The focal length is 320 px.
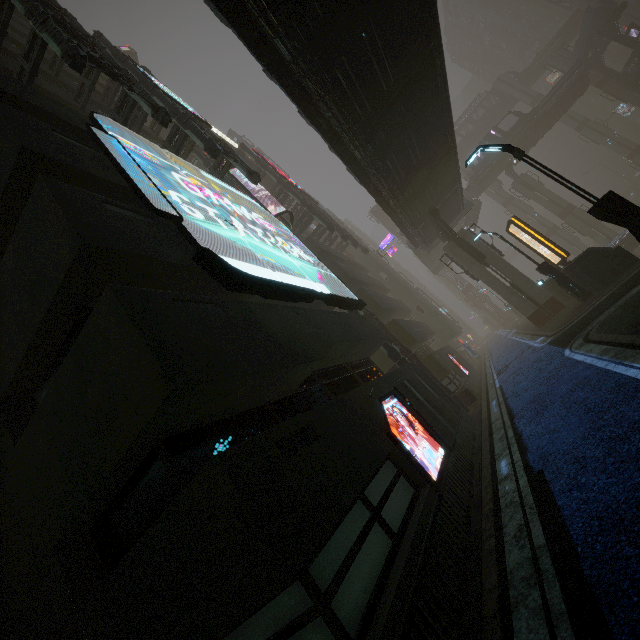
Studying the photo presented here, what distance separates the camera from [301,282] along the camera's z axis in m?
10.8

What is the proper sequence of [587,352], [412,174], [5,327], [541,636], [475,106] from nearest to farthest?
[541,636]
[5,327]
[587,352]
[412,174]
[475,106]

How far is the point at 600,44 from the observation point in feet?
142

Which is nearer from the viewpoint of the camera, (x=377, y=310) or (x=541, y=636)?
(x=541, y=636)

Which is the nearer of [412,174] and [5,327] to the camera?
[5,327]

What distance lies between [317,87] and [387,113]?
3.96 metres

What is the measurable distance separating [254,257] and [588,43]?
5800cm

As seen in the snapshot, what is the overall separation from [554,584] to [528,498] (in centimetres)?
215

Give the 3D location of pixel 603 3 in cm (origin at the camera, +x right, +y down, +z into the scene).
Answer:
(3439, -3839, 3881)

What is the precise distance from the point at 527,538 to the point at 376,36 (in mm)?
13322

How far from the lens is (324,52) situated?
9.30 metres

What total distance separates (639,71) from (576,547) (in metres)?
61.3

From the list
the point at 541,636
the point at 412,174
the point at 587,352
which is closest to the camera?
the point at 541,636

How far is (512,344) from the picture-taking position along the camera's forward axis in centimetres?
2755

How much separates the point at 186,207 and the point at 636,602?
34.3 feet

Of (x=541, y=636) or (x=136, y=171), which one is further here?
(x=136, y=171)

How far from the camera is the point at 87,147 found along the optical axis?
326 inches

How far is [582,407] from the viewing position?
704 cm

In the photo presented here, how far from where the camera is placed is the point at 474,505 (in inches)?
273

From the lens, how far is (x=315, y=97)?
418 inches

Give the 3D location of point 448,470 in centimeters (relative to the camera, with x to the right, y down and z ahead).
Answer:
(306, 359, 762)

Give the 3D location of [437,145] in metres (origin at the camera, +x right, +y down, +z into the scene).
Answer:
(6.40, -9.51, 17.44)

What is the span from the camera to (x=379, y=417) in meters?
7.45
